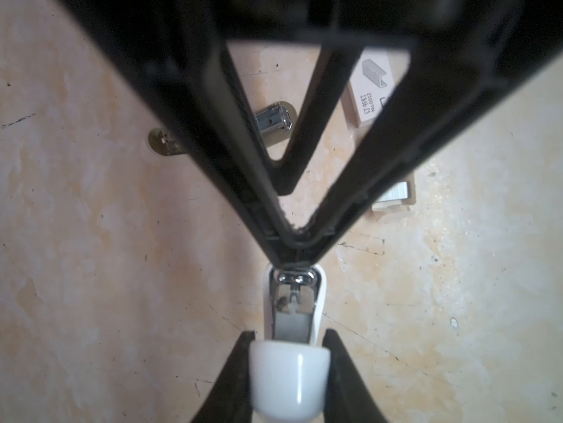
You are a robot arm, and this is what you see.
Query: Tell me the distance from the viewpoint to the surface at 81,393.
[A] 17.3 cm [B] 51.8 cm [C] 25.0 cm [D] 36.0 cm
Result: [C] 25.0 cm
Query: Give the depth of the small white stapler located at 293,300 relative to the camera.
[A] 17.7 cm [B] 2.3 cm [C] 9.0 cm [D] 4.6 cm
Result: [C] 9.0 cm
Query: Is the surface at 315,385 at less than 10 cm from the camera?
[A] No [B] Yes
Result: [B] Yes
